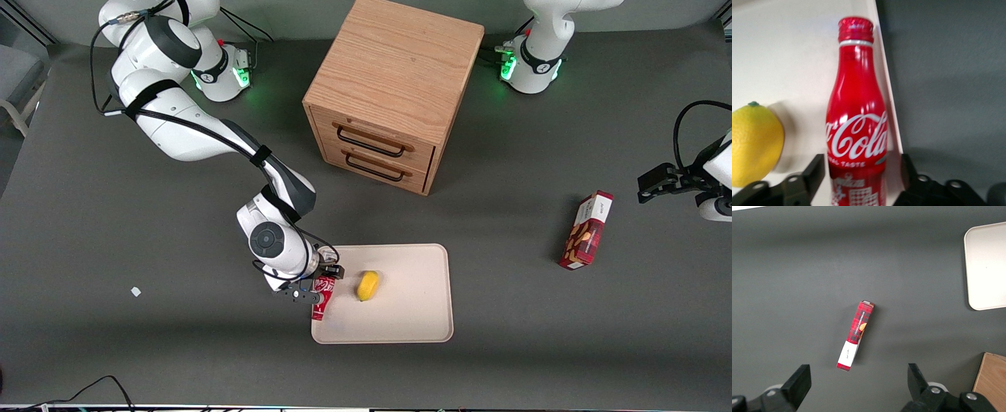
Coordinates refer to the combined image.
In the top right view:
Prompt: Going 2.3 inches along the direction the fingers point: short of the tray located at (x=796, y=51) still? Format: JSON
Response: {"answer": false}

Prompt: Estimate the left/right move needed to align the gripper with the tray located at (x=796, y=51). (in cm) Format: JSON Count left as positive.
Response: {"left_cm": 7.1}

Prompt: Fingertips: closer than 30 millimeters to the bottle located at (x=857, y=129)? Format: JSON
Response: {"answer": false}

